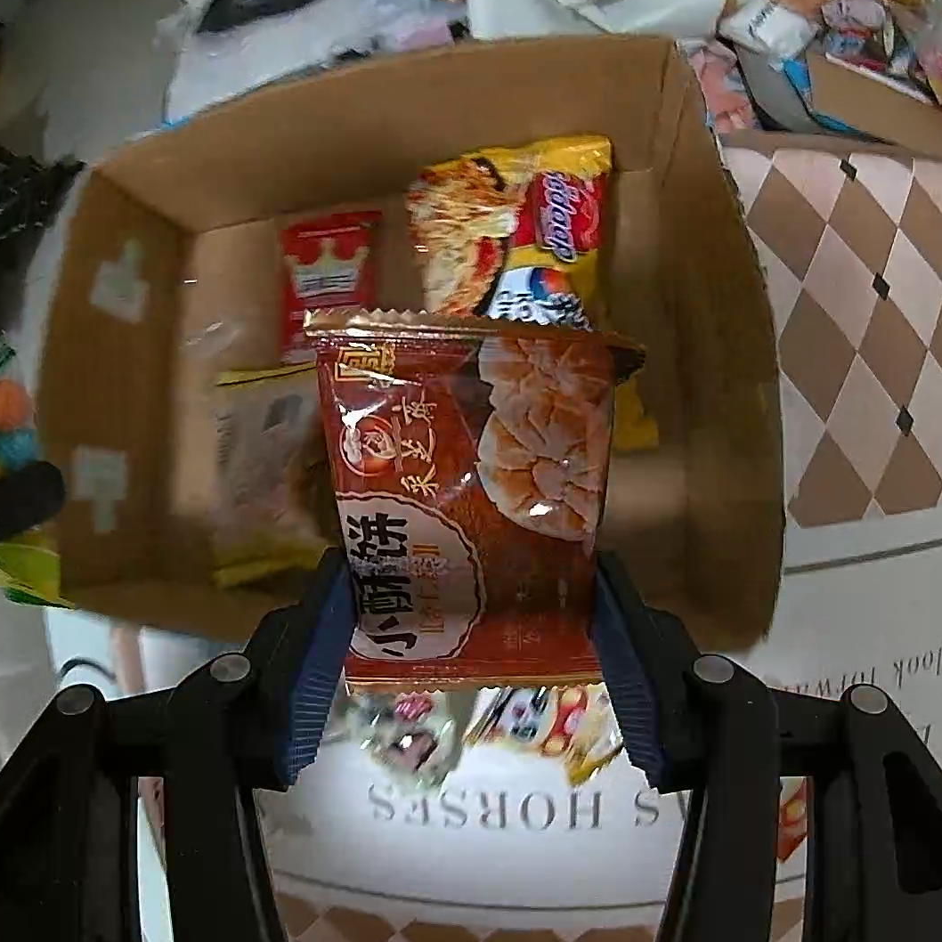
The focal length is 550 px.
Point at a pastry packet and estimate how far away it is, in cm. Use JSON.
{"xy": [475, 494], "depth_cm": 11.3}
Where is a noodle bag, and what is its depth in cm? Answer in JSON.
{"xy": [519, 227], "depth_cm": 28.1}
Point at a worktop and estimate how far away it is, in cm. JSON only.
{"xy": [920, 369], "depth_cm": 27.5}
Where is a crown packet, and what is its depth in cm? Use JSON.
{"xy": [329, 280], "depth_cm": 33.1}
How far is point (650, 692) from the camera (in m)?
0.077
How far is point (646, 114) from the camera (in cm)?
26.6
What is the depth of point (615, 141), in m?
0.292
